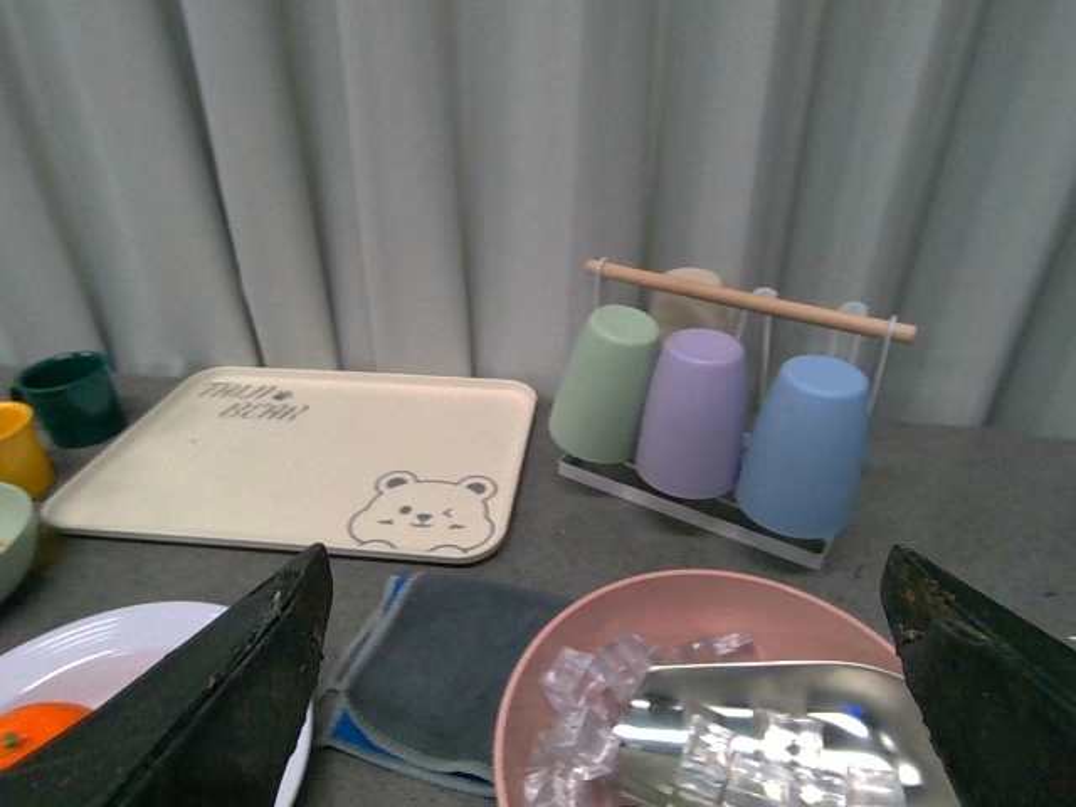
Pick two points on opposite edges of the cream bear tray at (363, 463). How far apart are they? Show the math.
Physical size: about 39.0 cm
Edge pixels: (103, 451), (517, 474)
Apparent size = sqrt((517 - 103)^2 + (474 - 451)^2) = 415 px
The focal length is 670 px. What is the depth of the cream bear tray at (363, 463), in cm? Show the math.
Distance = focal length * physical size / apparent size = 670 * 39.0 / 415 = 63.0 cm
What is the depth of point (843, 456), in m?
0.418
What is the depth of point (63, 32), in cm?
56.9
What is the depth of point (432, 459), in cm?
61.7
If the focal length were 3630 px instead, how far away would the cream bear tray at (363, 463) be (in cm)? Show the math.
Distance = focal length * physical size / apparent size = 3630 * 39.0 / 415 = 341.1 cm
